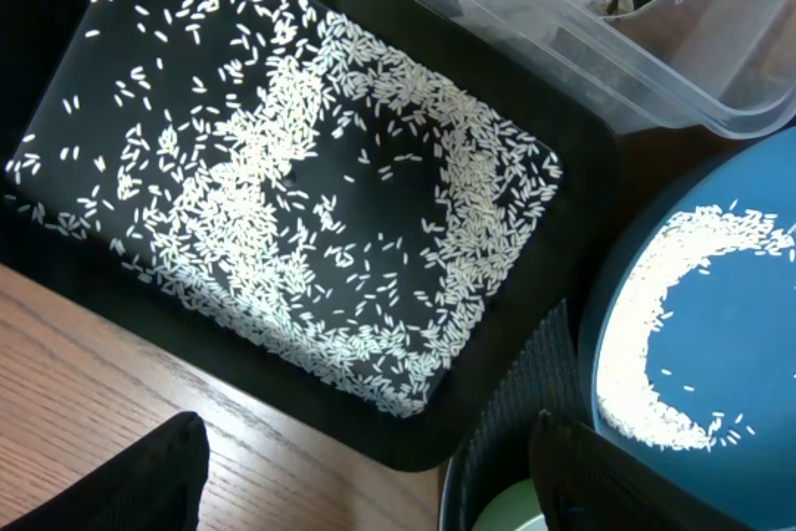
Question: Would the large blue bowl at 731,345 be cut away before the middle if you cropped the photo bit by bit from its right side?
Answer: Yes

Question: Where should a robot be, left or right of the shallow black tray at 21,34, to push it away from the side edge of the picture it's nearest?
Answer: Left

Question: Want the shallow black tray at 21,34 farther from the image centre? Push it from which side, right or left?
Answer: Right

